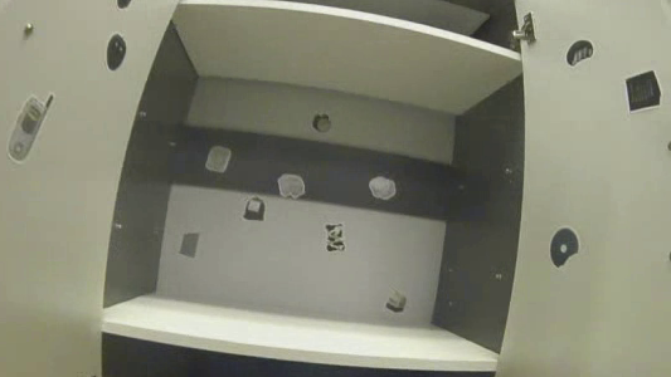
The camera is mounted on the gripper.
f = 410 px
When point 480,278 and point 242,181 are compared by camera distance, the farther is point 242,181.
The estimated depth of the cabinet seen at 329,176 from the camera is 27.4 in.
Out of point 588,206 and point 183,180, the one further from the camera is point 183,180.
Looking through the camera, point 88,33 is about 10.5 in away.
In the real scene, point 588,206 and the cabinet seen at 329,176 are separated by 17.4 in, point to point.
The range from the camera to point 239,245 is 25.8 in.
Point 393,138 has a depth from the camera of 28.5 in.
